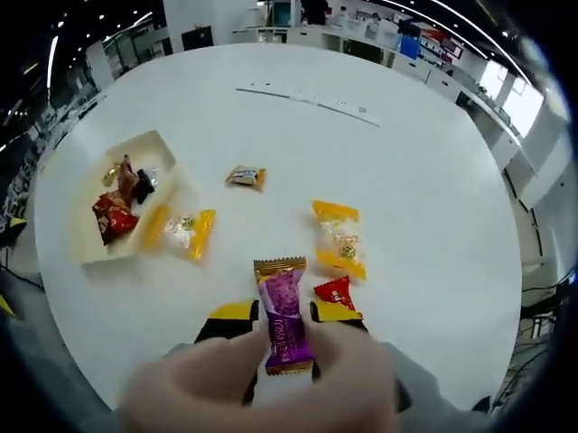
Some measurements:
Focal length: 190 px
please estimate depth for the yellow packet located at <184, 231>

Somewhere near 153 millimetres.

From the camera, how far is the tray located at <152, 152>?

212 millimetres, roughly.

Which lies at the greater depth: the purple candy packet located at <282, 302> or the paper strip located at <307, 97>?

The paper strip, by depth.

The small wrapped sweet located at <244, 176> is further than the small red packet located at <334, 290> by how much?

I'd say 51 millimetres.

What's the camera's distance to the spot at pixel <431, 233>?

Somewhere near 187 millimetres.

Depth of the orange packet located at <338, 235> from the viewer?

That's 163 millimetres.

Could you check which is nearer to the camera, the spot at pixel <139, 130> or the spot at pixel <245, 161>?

It looks like the spot at pixel <245, 161> is nearer.

